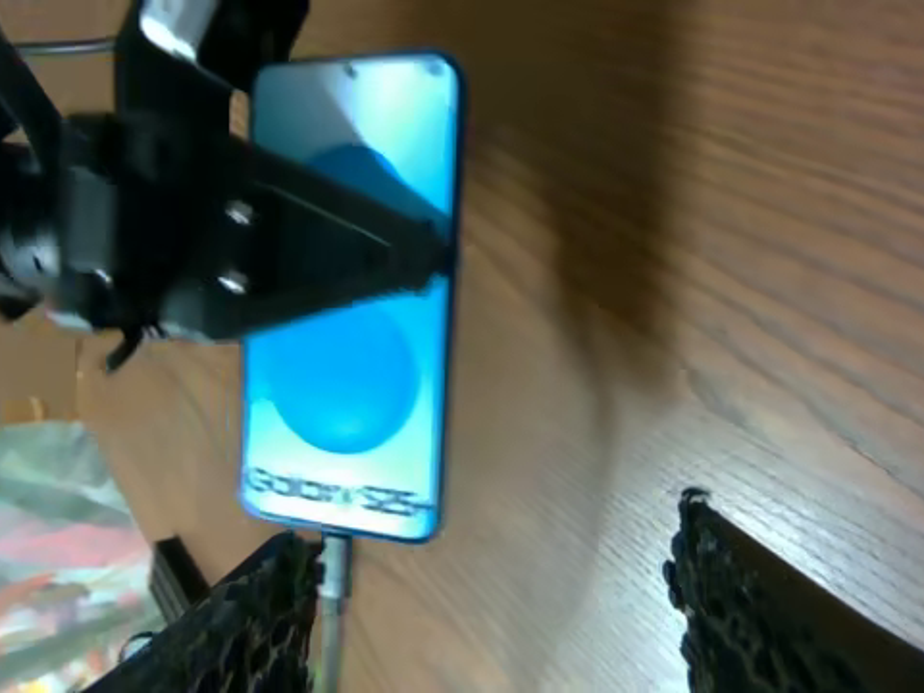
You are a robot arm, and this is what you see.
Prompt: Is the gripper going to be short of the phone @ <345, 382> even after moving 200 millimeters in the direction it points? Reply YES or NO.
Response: NO.

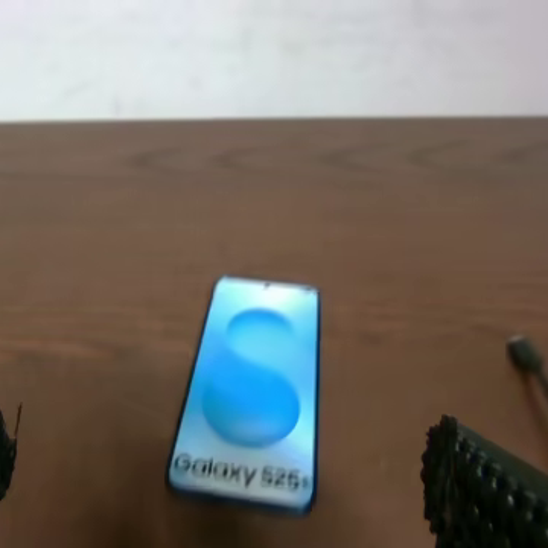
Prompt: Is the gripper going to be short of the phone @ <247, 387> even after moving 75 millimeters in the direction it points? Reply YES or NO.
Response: YES.

